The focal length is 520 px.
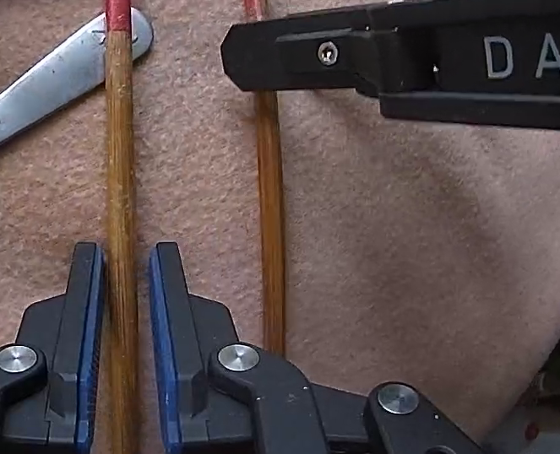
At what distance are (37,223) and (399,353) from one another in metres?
0.12

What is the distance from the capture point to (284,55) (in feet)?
0.41

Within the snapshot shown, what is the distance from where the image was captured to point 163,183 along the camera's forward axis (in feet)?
0.43

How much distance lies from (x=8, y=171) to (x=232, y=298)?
6.5 centimetres

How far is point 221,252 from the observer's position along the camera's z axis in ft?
0.45

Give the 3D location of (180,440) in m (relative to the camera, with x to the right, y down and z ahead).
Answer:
(-0.013, 0.033, 0.074)

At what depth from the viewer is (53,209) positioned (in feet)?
0.38

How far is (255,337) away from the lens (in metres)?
0.14

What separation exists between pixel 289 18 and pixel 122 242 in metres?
0.07

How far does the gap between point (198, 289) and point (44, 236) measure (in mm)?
41

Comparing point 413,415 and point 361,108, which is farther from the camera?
point 361,108

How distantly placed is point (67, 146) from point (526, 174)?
192mm

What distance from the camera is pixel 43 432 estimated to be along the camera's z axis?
0.224 ft

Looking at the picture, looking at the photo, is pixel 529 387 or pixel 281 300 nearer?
pixel 281 300

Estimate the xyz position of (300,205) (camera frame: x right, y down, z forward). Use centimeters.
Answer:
(0.6, -0.6, 15.0)

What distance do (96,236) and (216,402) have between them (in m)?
0.06

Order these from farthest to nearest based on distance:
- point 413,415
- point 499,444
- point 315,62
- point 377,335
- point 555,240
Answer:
point 555,240 → point 499,444 → point 377,335 → point 315,62 → point 413,415

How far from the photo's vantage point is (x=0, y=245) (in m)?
0.11

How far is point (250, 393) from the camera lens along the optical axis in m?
0.08

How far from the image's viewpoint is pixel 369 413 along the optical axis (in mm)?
80

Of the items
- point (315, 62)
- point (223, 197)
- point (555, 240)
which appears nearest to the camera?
point (315, 62)

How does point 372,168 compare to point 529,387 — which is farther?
point 529,387

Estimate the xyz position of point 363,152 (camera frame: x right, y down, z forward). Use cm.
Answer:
(2.7, -2.3, 16.5)
